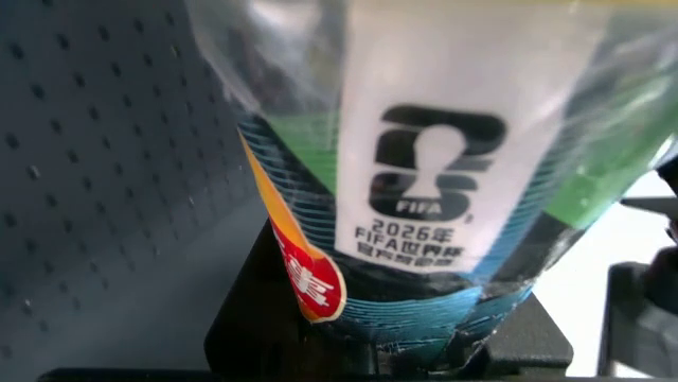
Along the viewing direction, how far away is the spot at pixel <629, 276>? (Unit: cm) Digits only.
54.6
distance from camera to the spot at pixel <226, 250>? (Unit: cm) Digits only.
36.5
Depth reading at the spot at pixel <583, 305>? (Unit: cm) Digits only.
54.0
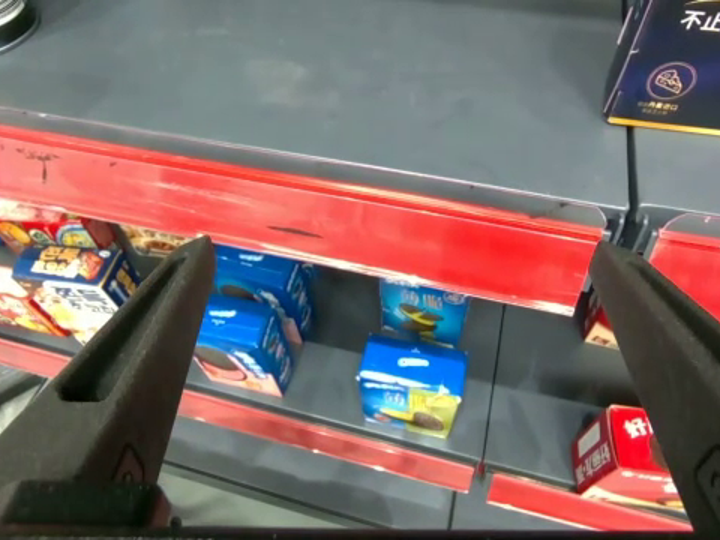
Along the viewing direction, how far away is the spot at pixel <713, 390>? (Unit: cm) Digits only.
7.7
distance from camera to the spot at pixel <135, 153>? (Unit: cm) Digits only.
23.5
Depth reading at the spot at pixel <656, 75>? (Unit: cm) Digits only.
20.0
